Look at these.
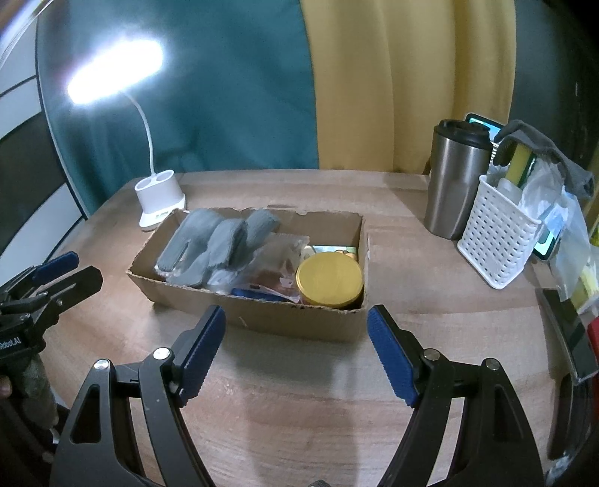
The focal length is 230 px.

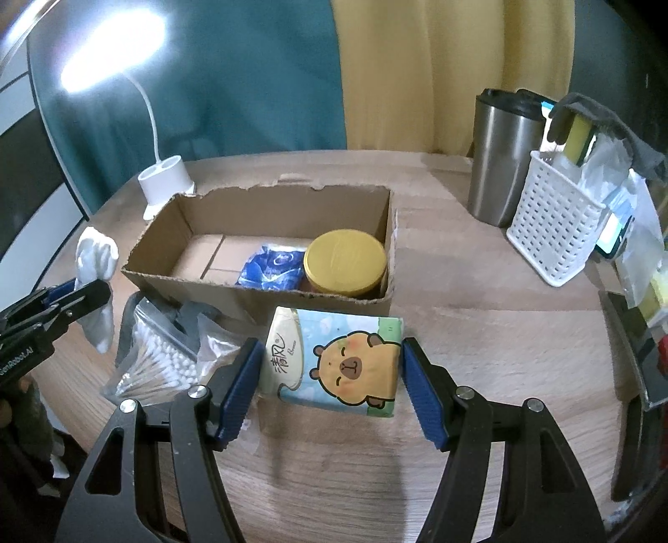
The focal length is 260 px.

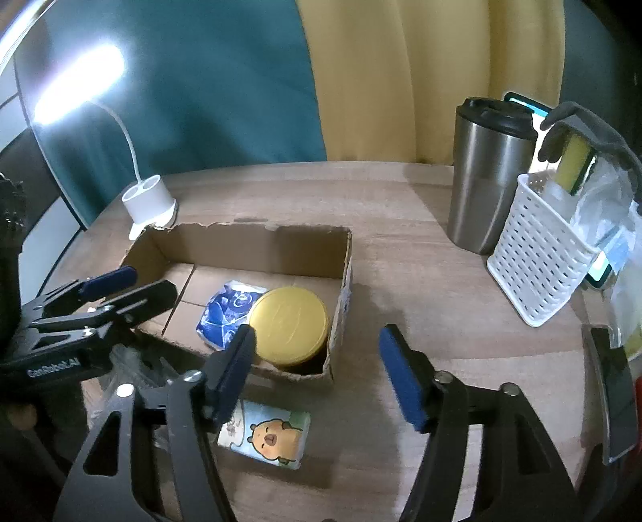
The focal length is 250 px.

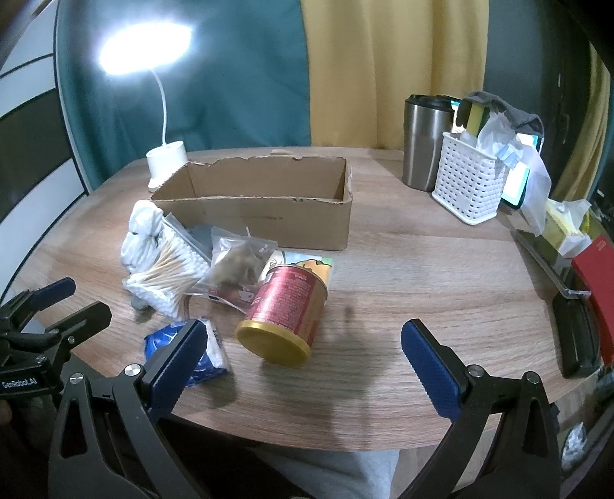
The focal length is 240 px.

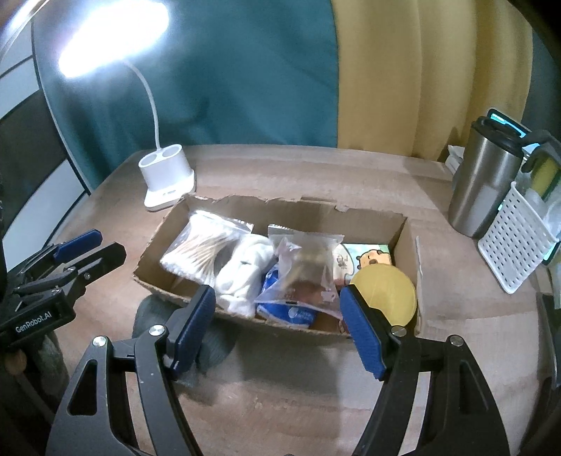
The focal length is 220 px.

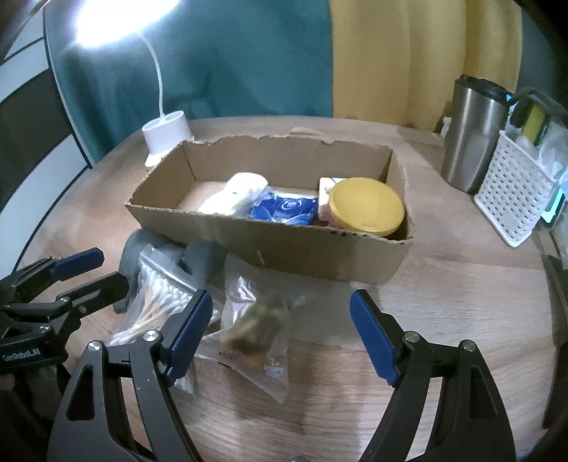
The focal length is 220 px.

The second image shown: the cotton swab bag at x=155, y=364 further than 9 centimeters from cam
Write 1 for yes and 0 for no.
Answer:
1
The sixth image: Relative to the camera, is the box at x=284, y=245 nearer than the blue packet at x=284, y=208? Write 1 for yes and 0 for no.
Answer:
1
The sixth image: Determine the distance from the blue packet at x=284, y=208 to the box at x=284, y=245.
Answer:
I get 7.0 centimeters.
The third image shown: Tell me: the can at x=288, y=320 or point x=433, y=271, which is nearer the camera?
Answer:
Should be the can at x=288, y=320.
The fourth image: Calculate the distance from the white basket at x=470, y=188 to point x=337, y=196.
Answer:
roughly 20.2 centimeters
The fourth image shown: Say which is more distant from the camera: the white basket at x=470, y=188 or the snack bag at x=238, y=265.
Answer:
The white basket, by depth.
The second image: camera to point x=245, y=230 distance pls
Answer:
That's 28.8 centimeters.
